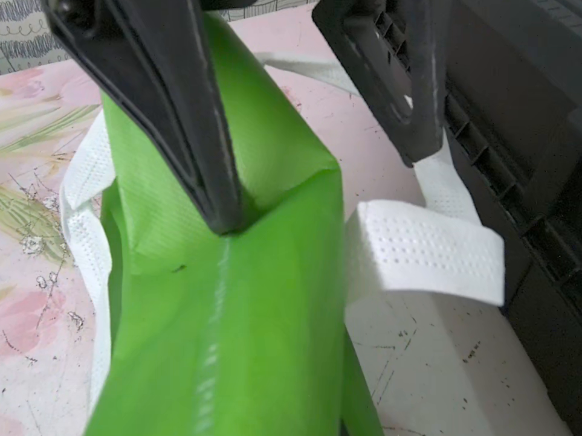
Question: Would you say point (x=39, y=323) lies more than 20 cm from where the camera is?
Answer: Yes

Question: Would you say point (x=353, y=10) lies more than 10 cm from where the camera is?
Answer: Yes

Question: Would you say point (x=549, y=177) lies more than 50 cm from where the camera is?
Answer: No

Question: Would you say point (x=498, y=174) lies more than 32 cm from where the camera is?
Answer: No

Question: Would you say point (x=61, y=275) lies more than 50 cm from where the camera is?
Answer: No

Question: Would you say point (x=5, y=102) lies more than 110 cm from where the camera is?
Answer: No

